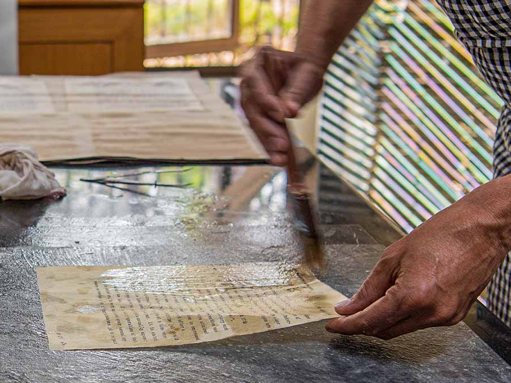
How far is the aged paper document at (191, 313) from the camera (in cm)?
91.2
